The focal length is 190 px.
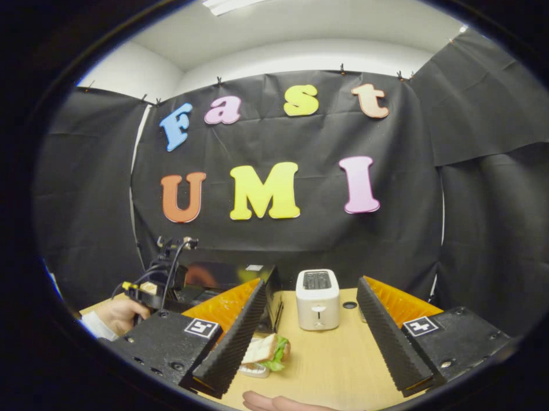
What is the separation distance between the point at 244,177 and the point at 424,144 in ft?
3.28

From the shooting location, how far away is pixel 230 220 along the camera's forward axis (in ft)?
3.10

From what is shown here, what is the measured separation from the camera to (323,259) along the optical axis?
830 mm

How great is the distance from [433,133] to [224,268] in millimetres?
1262

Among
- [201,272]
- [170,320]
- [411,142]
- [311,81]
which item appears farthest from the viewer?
[311,81]

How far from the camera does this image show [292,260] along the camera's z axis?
864 millimetres

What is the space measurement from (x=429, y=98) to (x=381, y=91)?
0.31m

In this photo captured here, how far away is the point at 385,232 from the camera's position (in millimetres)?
767

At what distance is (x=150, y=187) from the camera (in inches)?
41.12

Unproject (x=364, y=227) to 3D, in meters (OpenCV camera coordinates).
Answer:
(0.415, 0.119, 0.791)

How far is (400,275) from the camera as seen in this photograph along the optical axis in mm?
735

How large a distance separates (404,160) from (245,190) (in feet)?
2.74

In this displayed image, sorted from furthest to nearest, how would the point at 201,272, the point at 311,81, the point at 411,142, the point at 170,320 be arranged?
1. the point at 311,81
2. the point at 411,142
3. the point at 201,272
4. the point at 170,320

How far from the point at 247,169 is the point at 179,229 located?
573 mm

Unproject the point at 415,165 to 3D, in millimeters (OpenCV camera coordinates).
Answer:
(711, -245, 737)

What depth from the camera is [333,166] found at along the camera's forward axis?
2.776 feet

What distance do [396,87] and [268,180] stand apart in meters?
1.08

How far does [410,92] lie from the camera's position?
74.0 centimetres

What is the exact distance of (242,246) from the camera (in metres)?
0.93

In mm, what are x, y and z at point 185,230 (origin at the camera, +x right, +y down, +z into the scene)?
(-530, 161, 999)

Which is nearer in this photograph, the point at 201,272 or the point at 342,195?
the point at 201,272

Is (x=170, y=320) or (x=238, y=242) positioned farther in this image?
(x=238, y=242)
